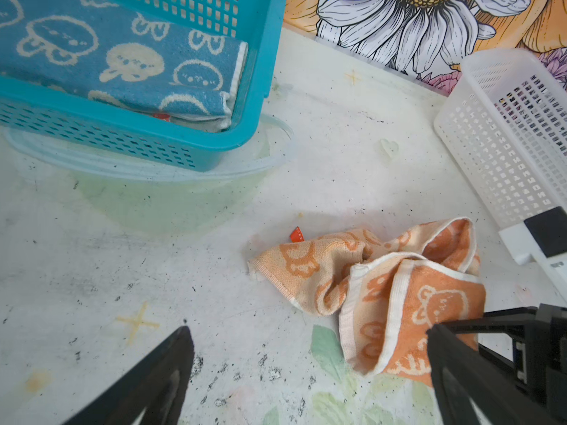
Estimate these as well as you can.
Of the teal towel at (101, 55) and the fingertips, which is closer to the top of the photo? The teal towel at (101, 55).
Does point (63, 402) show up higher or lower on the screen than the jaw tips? Lower.
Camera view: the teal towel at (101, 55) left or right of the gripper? Left.
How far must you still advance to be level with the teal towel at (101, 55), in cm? 21.4 cm.
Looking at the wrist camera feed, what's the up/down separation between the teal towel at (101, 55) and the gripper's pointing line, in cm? 10.6 cm up.
